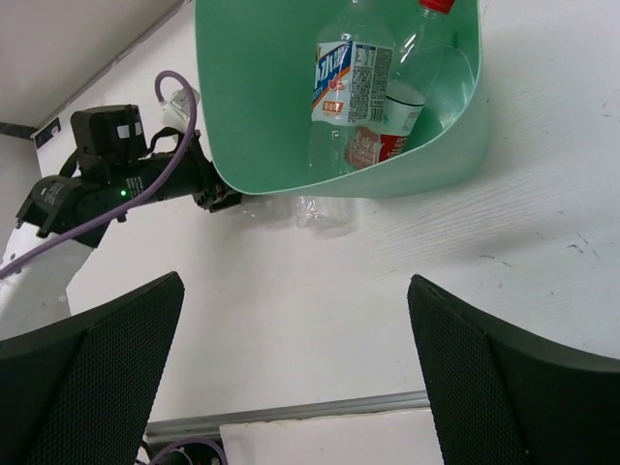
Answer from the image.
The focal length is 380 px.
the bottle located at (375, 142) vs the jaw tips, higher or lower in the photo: Higher.
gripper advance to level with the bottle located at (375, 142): 248 millimetres.
